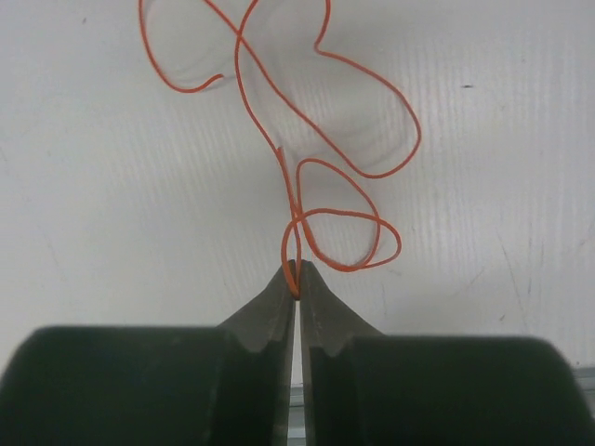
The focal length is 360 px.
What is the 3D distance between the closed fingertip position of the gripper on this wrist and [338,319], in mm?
62

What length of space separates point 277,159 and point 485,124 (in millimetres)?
120

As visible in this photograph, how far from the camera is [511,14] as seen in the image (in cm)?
19.1

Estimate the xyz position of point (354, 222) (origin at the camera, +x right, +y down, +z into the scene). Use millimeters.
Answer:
(32, 0, 231)

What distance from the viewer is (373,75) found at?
8.10 inches

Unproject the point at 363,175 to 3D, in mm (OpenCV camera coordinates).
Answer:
(35, -29, 222)

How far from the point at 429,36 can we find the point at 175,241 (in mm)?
197

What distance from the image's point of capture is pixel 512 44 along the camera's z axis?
19.5 centimetres

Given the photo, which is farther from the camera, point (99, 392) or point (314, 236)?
point (314, 236)

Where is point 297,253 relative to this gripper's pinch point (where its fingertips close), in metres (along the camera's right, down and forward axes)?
(-0.003, 0.002, 0.091)

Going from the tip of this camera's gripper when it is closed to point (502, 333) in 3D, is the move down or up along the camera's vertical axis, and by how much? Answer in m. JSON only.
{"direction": "down", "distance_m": 0.055}

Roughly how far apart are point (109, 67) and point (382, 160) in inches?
6.83

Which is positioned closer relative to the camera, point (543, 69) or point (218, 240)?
point (543, 69)

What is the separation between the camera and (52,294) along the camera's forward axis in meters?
0.273

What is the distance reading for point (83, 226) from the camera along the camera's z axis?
0.832 feet

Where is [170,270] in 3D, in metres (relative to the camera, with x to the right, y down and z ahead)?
(-0.093, 0.033, 0.256)

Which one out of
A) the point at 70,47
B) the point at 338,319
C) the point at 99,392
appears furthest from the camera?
the point at 70,47

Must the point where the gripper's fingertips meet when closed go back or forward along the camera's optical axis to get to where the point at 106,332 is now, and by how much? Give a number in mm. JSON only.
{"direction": "back", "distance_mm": 113}

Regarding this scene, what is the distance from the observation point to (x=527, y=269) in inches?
8.99

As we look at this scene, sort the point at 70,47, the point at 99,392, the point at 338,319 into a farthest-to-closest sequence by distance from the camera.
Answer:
the point at 70,47 > the point at 338,319 > the point at 99,392

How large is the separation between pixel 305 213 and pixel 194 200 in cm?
7.2

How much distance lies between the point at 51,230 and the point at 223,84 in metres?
0.163

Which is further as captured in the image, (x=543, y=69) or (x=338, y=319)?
(x=543, y=69)

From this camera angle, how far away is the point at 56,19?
0.217 metres

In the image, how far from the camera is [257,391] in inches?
2.00

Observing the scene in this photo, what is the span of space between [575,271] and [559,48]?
0.422 feet

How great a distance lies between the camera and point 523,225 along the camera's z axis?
0.221 meters
